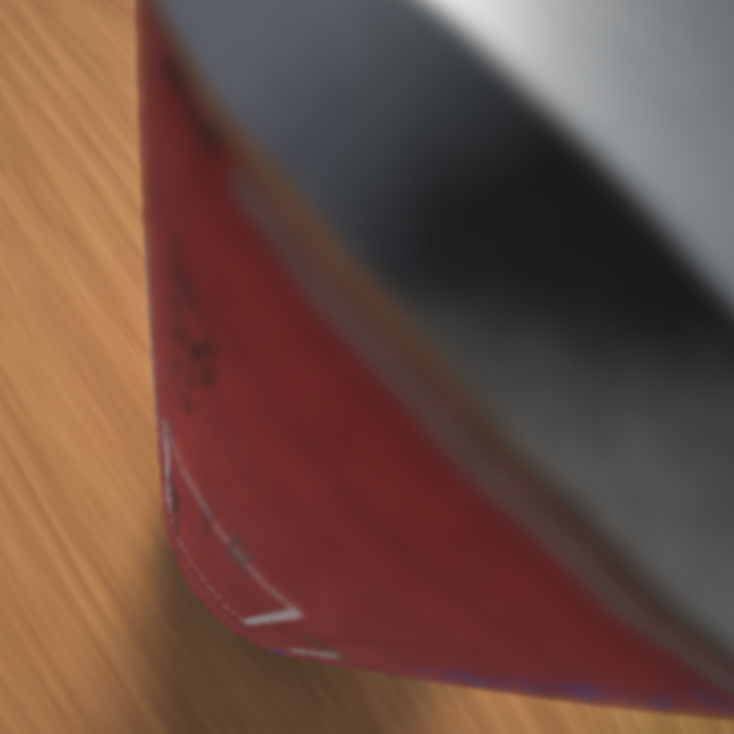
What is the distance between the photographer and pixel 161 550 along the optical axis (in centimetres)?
11.9

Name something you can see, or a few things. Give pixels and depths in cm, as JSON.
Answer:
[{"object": "can", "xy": [555, 270], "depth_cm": 1.3}]

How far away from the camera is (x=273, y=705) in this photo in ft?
0.368

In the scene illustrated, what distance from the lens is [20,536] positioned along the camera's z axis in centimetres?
11.1

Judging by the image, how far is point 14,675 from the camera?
0.099 meters

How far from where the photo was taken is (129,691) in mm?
105

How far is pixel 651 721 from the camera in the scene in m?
0.136

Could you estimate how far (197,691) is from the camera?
0.358 feet

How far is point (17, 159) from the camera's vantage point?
5.83 inches
